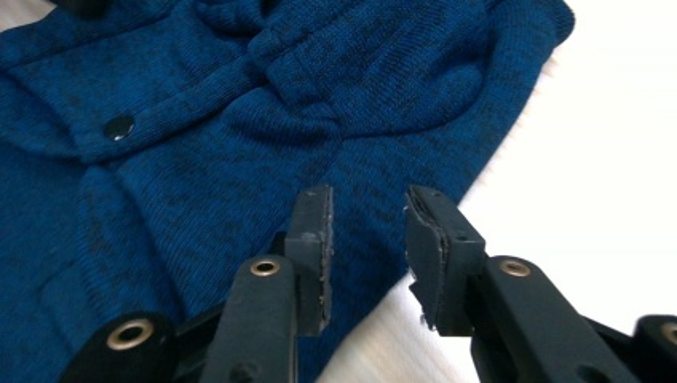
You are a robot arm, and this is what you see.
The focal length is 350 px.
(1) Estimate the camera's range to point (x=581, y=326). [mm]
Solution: 54 mm
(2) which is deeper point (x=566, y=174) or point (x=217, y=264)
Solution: point (x=566, y=174)
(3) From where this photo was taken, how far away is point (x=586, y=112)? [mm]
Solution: 163 mm
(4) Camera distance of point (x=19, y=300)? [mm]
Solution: 122 mm
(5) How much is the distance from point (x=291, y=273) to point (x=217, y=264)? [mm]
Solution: 46 mm
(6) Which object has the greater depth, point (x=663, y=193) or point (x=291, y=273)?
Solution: point (x=663, y=193)
